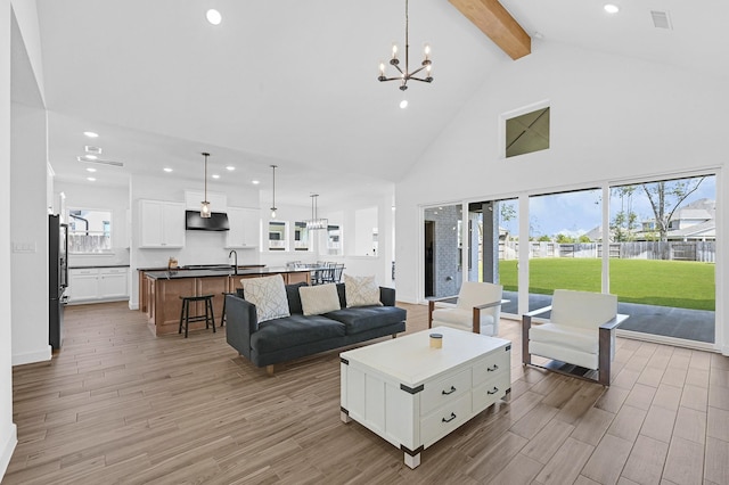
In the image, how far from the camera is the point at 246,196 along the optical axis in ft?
28.5

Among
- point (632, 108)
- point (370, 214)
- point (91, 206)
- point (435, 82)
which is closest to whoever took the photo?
point (632, 108)

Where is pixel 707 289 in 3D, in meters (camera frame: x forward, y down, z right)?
(4.39, 0.60, 4.38)

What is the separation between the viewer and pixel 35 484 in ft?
6.23

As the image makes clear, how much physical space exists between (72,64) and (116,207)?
5899 mm

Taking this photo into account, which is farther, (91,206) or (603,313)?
(91,206)

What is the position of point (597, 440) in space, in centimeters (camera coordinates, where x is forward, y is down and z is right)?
(232, 133, 157)

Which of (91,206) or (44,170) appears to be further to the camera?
(91,206)

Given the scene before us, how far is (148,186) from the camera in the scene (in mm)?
7348

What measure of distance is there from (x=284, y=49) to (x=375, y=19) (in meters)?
1.21

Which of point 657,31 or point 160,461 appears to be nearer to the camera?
point 160,461

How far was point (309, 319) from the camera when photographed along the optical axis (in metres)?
4.01

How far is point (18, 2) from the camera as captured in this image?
2.53m

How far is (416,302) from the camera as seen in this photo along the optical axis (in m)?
7.64

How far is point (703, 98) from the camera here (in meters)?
4.22

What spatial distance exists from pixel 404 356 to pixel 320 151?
450cm

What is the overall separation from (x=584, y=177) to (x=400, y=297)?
4380 mm

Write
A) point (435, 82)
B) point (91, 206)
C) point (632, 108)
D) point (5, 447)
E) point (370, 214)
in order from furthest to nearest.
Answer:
point (370, 214) > point (91, 206) > point (435, 82) > point (632, 108) > point (5, 447)

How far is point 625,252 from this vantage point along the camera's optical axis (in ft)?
16.3

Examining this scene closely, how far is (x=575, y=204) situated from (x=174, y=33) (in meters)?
5.89

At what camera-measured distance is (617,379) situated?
334 centimetres

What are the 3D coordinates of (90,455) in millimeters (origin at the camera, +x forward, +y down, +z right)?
(2164, 1345, -1726)

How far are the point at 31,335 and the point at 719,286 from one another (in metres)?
8.07
